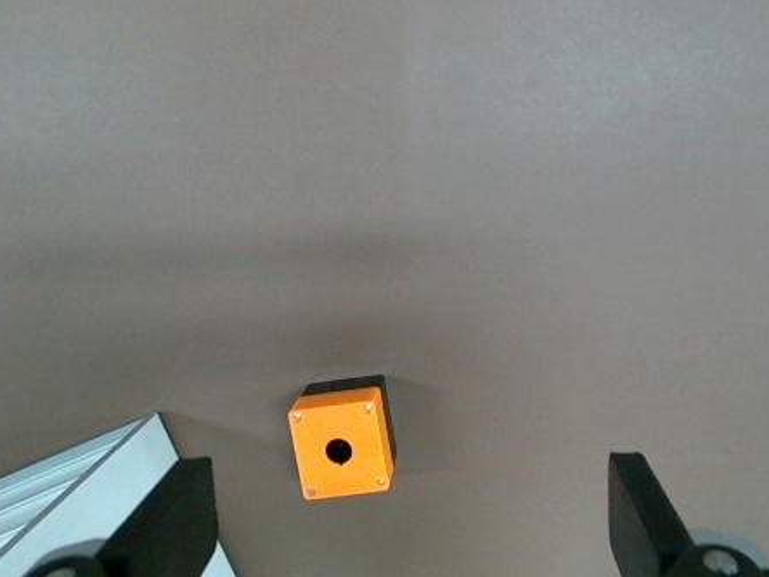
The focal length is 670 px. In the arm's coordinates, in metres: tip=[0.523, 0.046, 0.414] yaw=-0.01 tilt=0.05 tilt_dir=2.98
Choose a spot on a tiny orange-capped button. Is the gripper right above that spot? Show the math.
Tiny orange-capped button: at (342, 434)
Spot straight below the gripper: (465, 236)
Gap right in the picture: about -0.099 m
Gap up in the picture: about -0.153 m
Picture right, in the arm's axes = (cos(yaw), sin(yaw)) = (cos(-0.01), sin(-0.01)) = (1.000, -0.010)
Picture up, in the arm's axes = (-sin(yaw), cos(yaw)) = (0.010, 1.000)
Move = gap right * picture right + gap up * picture up = -0.099 * (1.000, -0.010) + (-0.153) * (0.010, 1.000) = (-0.101, -0.152) m
Goal = tip + move = (0.523, 0.046) + (-0.101, -0.152) = (0.422, -0.106) m
Length of the move = sqrt((-0.101)^2 + (-0.152)^2) = 0.182 m
Lined up (within 0.02 m)? 0.182 >= 0.02, so no
